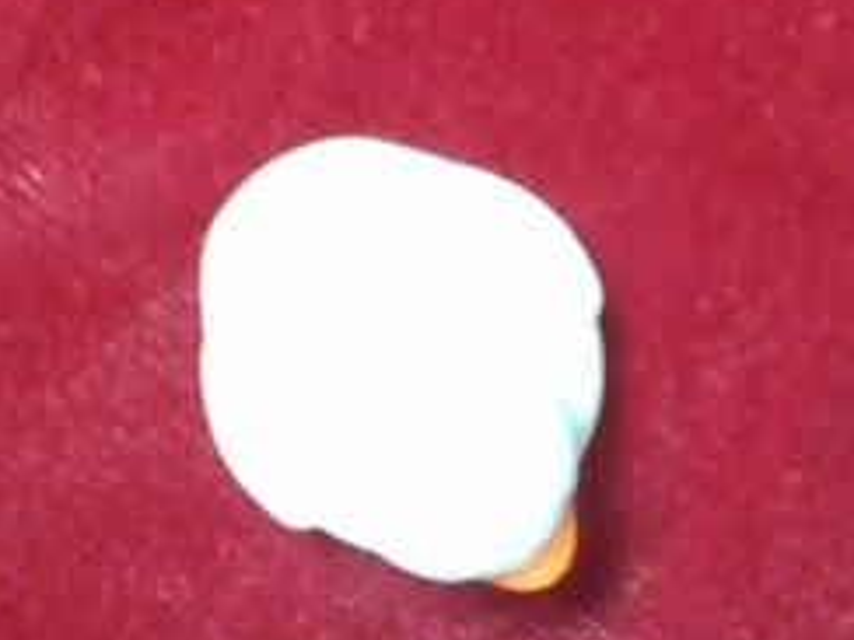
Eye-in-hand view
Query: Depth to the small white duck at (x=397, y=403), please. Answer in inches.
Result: 8.7 inches
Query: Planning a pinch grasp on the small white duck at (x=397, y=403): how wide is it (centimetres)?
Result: 4.6 centimetres
